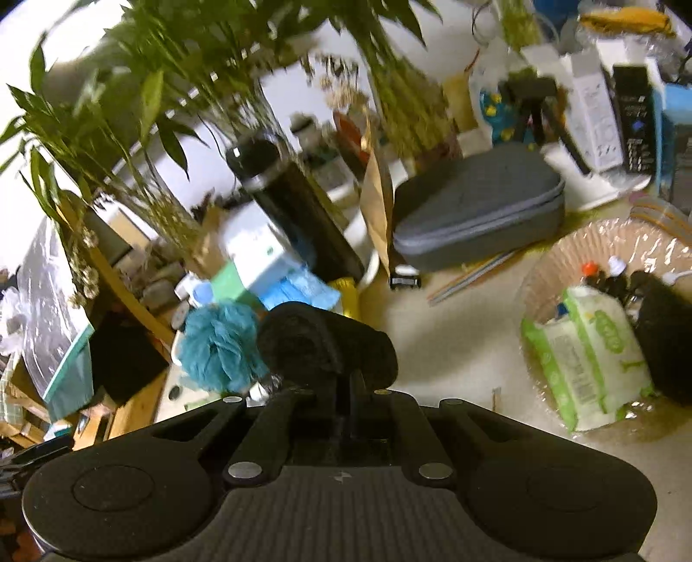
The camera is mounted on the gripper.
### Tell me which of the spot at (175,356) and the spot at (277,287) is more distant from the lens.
The spot at (175,356)

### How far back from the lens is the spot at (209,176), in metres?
1.040 meters

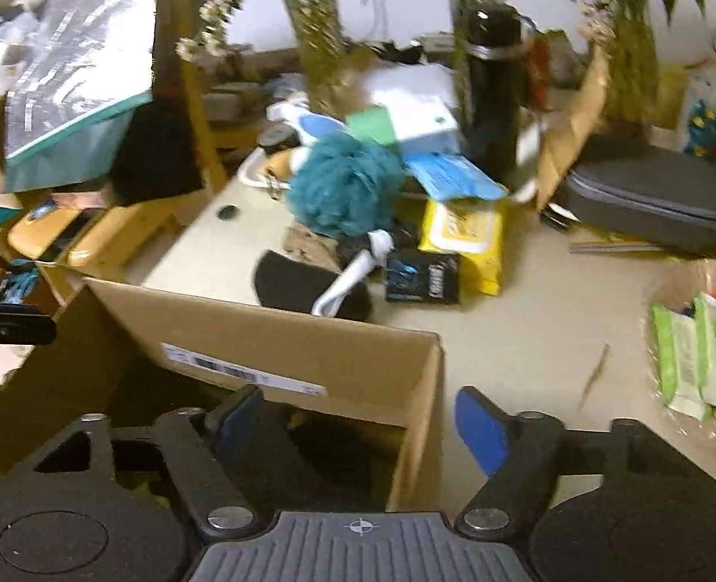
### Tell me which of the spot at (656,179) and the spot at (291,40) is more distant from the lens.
The spot at (291,40)

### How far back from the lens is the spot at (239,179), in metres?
0.667 meters

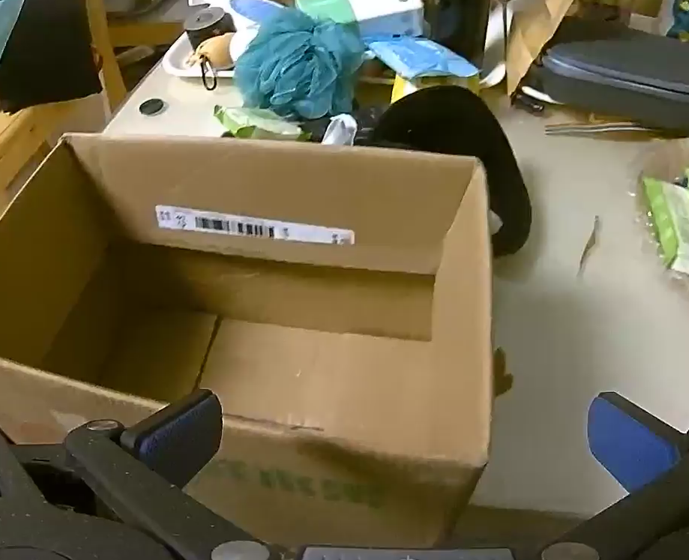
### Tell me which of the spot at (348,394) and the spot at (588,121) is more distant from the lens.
The spot at (588,121)

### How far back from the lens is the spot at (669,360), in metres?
0.379 meters

